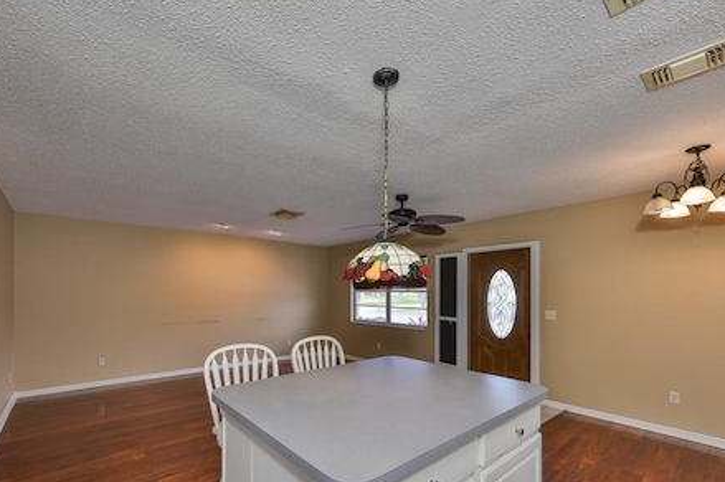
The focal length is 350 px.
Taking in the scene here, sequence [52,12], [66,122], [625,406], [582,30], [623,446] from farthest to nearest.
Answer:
[625,406], [623,446], [66,122], [582,30], [52,12]

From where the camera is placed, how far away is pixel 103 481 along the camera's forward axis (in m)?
2.06

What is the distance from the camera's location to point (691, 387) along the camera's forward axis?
3256 mm

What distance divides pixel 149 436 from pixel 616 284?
480 centimetres

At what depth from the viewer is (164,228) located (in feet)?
16.5

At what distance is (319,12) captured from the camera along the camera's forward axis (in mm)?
1344

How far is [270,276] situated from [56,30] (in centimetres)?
504

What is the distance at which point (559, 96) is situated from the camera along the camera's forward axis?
1.97 m

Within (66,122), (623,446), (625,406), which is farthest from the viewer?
(625,406)

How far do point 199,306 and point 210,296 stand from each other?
241 mm

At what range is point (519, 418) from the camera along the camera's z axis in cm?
152

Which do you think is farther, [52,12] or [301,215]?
[301,215]

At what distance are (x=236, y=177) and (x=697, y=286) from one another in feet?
13.7

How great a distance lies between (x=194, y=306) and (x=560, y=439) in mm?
4990

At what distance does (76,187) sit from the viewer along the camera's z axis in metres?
3.11

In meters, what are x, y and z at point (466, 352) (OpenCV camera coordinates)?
(1.39, 1.58, 4.74)

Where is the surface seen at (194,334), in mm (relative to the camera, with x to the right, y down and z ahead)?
(-2700, 1516, 5119)

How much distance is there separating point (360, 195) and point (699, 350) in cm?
337

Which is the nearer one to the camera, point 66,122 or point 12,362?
point 66,122

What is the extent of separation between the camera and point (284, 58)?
5.14 ft

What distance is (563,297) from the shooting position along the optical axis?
409 centimetres

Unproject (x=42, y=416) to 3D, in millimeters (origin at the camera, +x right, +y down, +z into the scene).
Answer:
(-3344, 1839, 3105)

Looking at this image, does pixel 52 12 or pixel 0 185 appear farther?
pixel 0 185
